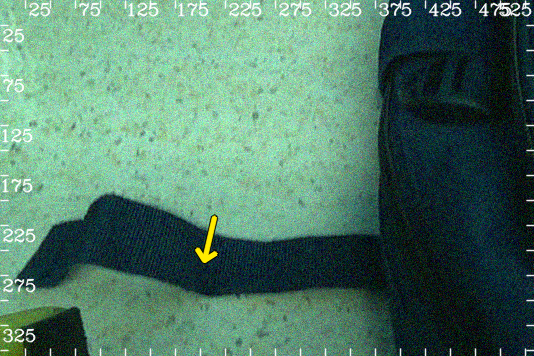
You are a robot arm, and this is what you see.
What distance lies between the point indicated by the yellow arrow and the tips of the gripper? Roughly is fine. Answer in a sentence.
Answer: The separation between the fingertips and the point indicated by the yellow arrow measures 4 inches.
